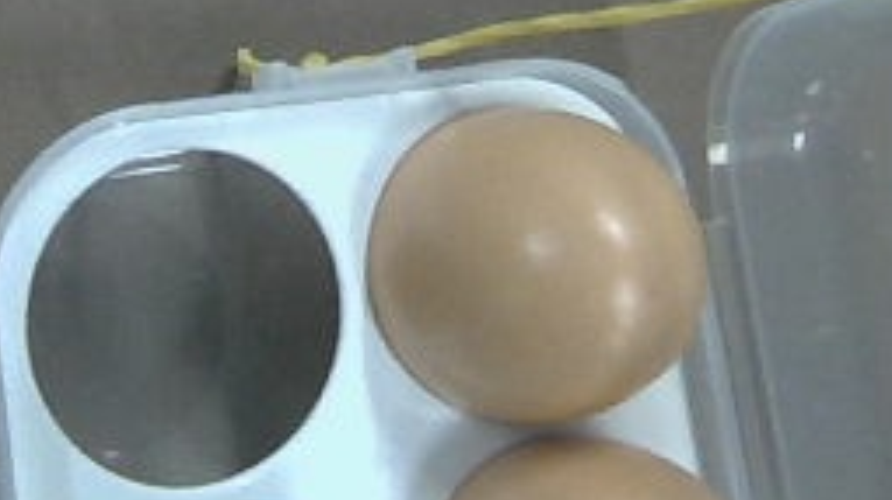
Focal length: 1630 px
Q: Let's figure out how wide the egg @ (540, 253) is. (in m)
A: 0.04 m
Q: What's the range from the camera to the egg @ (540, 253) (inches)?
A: 8 in
